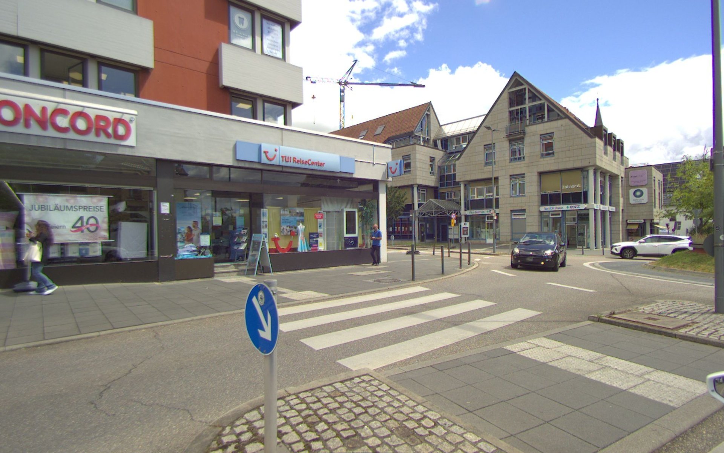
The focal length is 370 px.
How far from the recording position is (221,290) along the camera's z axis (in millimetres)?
9091

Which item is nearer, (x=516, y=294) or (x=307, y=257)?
(x=516, y=294)

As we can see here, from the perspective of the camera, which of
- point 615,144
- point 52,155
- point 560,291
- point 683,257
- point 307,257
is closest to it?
point 560,291

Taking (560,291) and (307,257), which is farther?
(307,257)

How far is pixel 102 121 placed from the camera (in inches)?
384

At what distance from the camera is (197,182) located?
11541 millimetres

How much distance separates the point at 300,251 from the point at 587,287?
365 inches

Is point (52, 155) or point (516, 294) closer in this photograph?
point (516, 294)

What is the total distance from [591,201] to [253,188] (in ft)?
108

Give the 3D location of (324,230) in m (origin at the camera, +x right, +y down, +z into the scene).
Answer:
(-1.70, 0.06, 15.79)

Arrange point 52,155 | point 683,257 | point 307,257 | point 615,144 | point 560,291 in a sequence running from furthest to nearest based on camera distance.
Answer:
point 615,144
point 683,257
point 307,257
point 52,155
point 560,291

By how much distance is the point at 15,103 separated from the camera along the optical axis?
8695mm

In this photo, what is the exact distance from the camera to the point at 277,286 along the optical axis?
9514 mm

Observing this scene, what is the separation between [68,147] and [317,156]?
7.39 m

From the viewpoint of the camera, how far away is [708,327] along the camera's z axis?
210 inches

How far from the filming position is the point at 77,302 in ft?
24.3

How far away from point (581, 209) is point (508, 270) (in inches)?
1204

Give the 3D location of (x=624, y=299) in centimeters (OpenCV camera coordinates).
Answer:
(565, 147, 809)

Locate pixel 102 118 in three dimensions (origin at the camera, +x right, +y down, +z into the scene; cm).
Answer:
(-691, -279, 976)

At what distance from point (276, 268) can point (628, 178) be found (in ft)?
139

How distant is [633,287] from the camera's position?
9706 millimetres

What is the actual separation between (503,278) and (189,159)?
1009cm

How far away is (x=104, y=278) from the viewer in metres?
9.96
